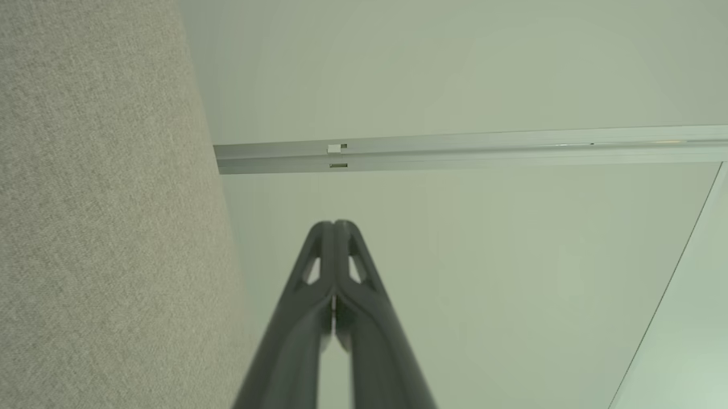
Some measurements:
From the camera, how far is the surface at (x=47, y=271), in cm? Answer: About 16 centimeters.
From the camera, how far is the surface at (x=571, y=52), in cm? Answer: About 65 centimeters.
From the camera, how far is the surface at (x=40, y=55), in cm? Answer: About 16 centimeters.
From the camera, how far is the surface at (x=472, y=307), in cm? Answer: About 91 centimeters.
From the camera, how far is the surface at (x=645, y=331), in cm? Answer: About 93 centimeters.
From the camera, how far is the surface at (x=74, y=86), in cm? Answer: About 18 centimeters.
